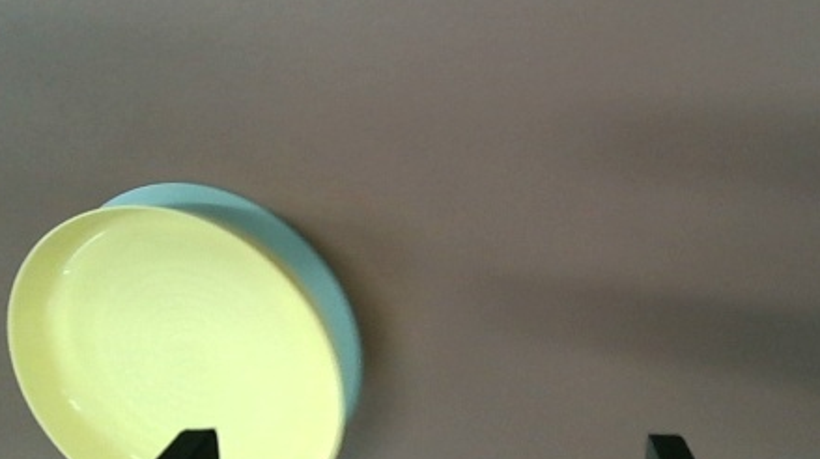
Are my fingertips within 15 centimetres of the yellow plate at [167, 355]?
No

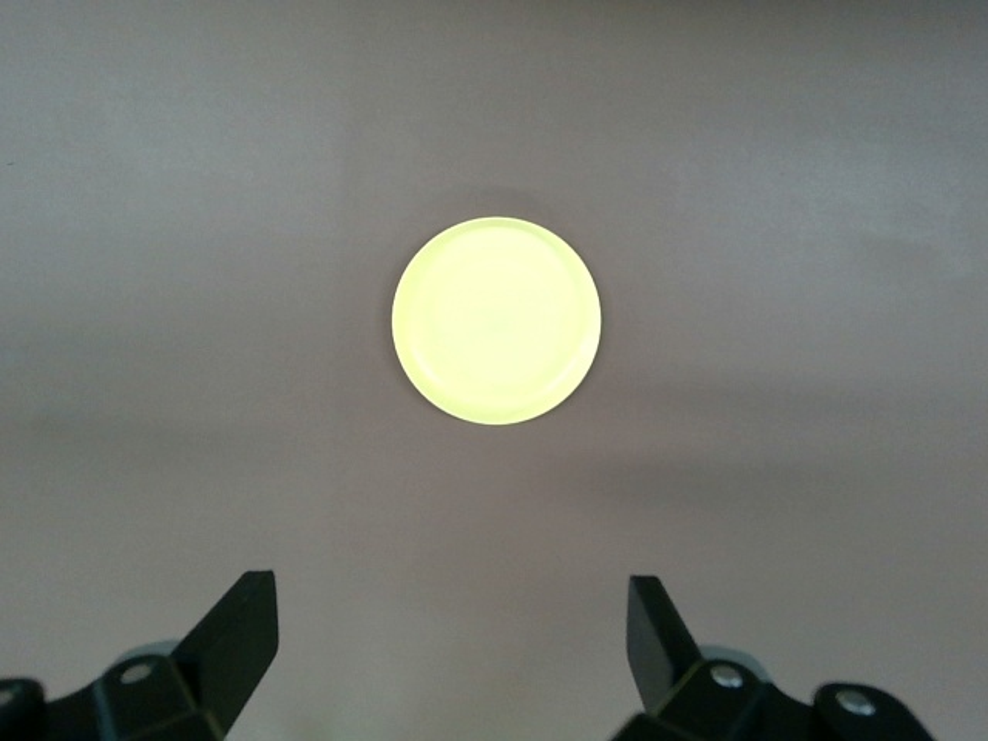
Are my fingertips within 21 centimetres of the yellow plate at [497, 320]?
No

